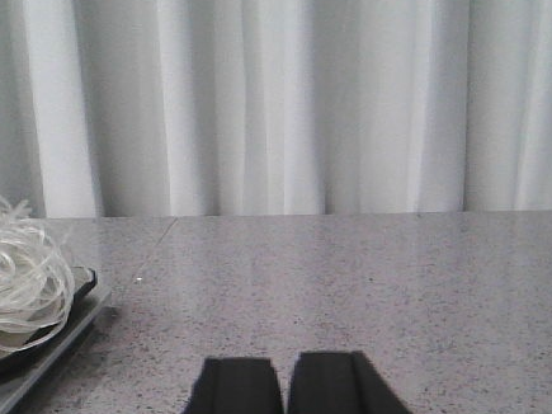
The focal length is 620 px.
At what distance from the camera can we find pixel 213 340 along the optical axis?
41.9 cm

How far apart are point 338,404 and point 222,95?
0.67 metres

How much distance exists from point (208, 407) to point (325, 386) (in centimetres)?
1.9

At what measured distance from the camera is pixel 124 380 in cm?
36.9

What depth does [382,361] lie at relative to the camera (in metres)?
0.39

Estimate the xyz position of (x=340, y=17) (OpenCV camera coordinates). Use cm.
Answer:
(7.2, -21.0, 70.3)

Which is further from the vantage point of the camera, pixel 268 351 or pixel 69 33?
pixel 69 33

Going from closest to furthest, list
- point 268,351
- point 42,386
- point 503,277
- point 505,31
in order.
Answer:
point 42,386, point 268,351, point 503,277, point 505,31

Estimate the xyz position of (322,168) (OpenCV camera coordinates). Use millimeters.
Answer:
(56, -46, 741)

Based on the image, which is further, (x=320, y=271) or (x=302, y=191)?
(x=302, y=191)

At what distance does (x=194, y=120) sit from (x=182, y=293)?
0.939 ft

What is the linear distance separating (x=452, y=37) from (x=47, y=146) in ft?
1.57

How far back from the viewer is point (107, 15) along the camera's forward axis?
0.72 meters

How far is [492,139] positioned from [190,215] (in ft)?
1.19

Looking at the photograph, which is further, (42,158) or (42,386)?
(42,158)

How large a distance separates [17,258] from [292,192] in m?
0.43

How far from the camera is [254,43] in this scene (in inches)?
28.16

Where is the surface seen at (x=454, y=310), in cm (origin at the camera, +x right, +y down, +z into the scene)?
(13.2, 7.6, 46.0)

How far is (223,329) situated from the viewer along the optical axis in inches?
17.15

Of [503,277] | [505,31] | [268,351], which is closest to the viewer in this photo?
[268,351]

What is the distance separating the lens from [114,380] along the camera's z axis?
0.37m

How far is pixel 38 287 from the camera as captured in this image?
0.34 meters

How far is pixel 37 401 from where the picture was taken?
347 millimetres
